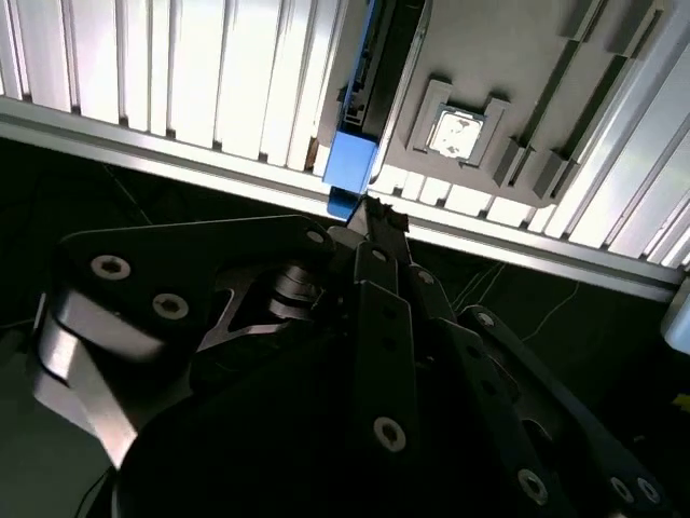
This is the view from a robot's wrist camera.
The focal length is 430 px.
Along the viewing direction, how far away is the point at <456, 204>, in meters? ~0.37 m
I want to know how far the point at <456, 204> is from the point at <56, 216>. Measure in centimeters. ~141 cm
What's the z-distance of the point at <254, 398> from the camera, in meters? ~0.07 m
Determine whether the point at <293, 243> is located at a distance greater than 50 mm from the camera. Yep
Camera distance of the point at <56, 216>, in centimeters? ~135 cm
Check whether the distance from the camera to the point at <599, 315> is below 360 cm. Yep
